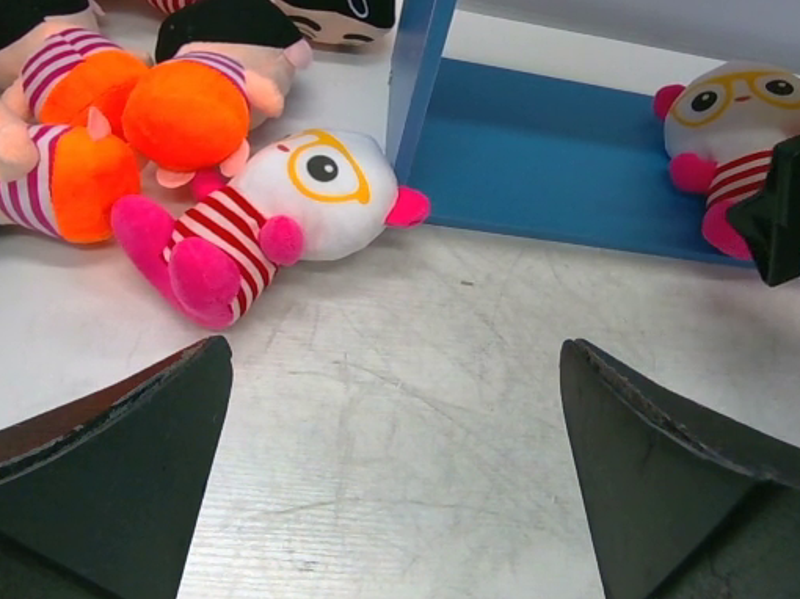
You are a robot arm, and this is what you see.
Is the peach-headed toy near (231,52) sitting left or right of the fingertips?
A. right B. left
B. left
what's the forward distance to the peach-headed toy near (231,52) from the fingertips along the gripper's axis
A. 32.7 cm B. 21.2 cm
A. 32.7 cm
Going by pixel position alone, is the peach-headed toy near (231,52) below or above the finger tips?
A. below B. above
B. above
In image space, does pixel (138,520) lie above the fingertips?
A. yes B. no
B. no
